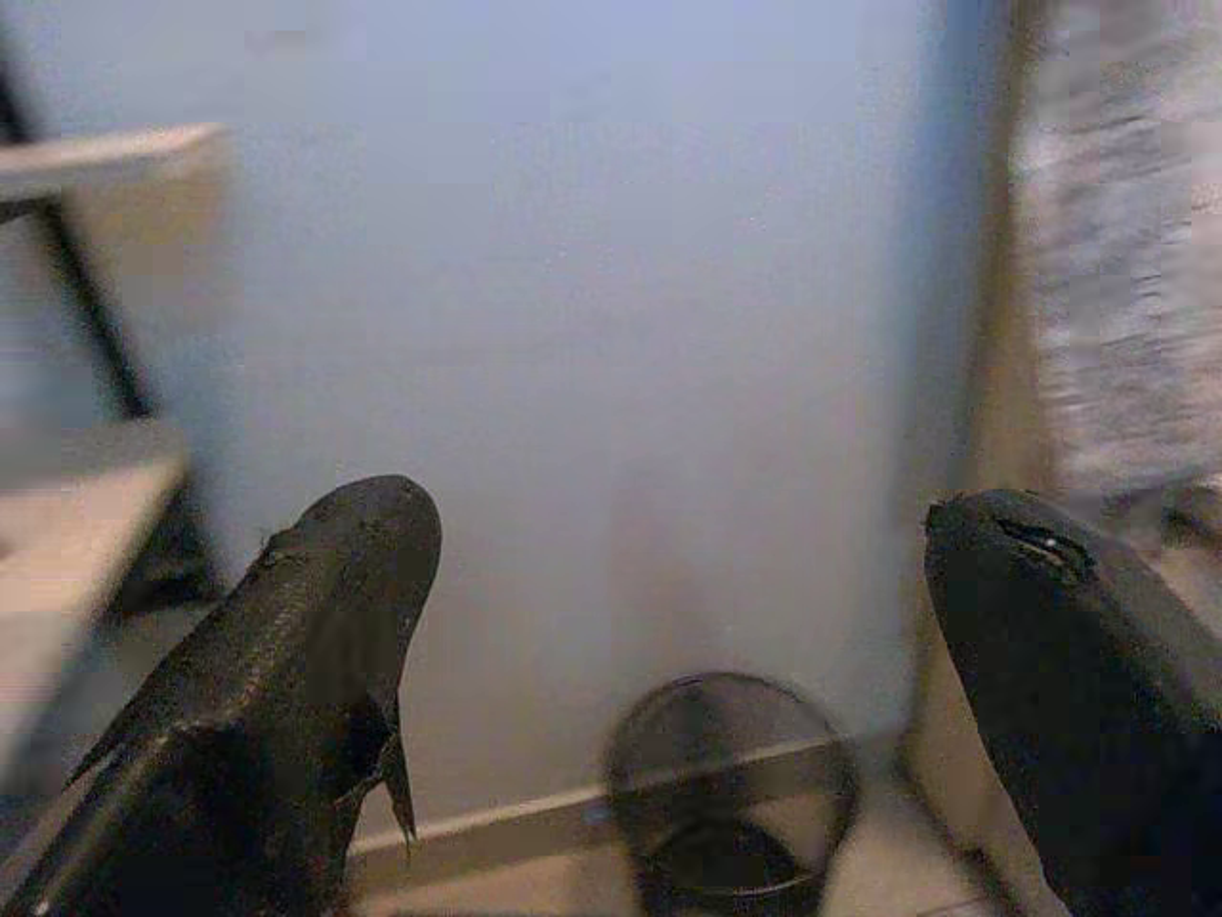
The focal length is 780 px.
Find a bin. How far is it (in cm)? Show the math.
Pixel: (736, 793)
Endpoints: (606, 793), (856, 793)
Apparent size = 856 - 606 = 250 px
Physical size ~ 28.3 cm
Distance from the camera = focal length * physical size / apparent size = 780 * 28.3 / 250 = 88.3 cm
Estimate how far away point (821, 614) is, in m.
0.893
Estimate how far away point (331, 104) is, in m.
0.543
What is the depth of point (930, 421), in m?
0.827
